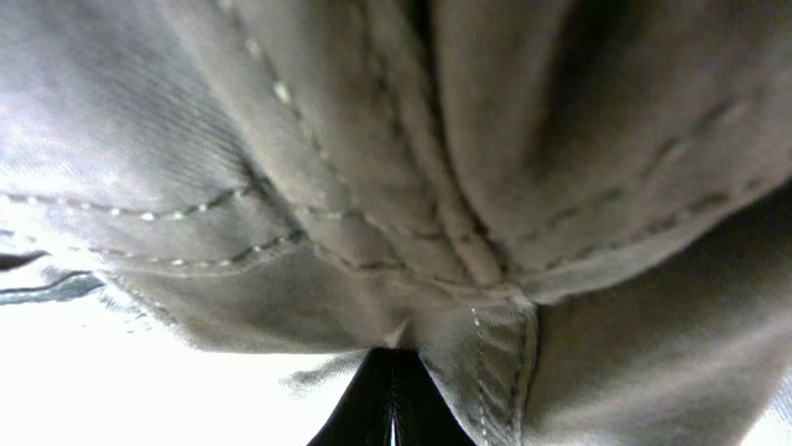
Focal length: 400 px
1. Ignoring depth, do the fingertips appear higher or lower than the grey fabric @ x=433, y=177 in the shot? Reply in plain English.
In the shot, the fingertips appear lower than the grey fabric @ x=433, y=177.
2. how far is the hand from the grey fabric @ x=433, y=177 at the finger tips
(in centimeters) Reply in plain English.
The distance from the fingertips to the grey fabric @ x=433, y=177 is 5.2 cm.
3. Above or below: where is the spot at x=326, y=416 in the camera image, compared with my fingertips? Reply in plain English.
The spot at x=326, y=416 appears below the fingertips in the camera image.
